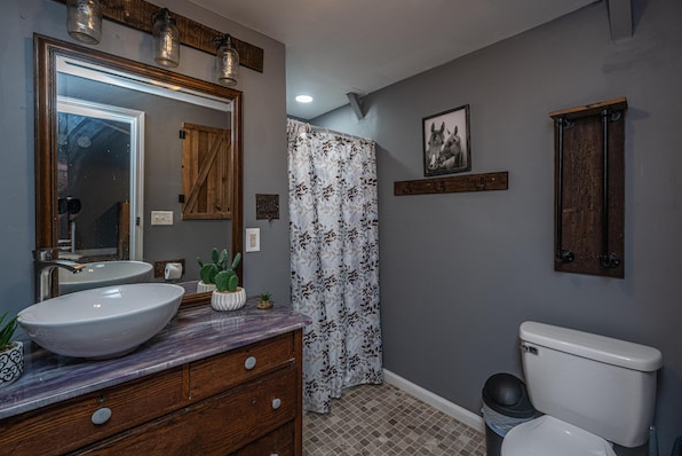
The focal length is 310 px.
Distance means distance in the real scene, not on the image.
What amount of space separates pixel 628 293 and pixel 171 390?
1.95 meters

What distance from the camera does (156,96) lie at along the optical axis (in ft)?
4.70

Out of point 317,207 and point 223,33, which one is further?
point 317,207

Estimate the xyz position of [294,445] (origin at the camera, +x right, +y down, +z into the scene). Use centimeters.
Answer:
(-20, 95, 136)

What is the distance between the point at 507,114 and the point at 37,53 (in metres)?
2.20

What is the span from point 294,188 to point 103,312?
4.05 feet

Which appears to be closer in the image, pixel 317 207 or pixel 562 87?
pixel 562 87

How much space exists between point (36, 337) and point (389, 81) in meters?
2.43

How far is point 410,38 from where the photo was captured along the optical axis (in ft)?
5.97

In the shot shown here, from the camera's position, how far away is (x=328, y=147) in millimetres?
2261

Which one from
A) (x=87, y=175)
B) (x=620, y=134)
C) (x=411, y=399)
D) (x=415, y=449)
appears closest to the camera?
(x=87, y=175)

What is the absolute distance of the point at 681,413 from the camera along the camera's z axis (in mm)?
1366

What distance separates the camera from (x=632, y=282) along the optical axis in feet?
4.84

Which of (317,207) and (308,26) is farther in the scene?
(317,207)

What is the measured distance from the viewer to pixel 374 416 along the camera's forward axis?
210 centimetres

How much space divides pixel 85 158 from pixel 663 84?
2.45 meters

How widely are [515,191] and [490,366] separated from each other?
3.49ft

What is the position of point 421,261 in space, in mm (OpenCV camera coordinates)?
(584, 247, 2303)

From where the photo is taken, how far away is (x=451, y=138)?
2.11 meters

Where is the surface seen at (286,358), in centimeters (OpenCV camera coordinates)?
(-23, 55, 131)

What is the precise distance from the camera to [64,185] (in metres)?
1.18

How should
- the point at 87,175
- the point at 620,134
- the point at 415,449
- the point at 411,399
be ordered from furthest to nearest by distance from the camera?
the point at 411,399, the point at 415,449, the point at 620,134, the point at 87,175

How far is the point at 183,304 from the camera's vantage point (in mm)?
1468
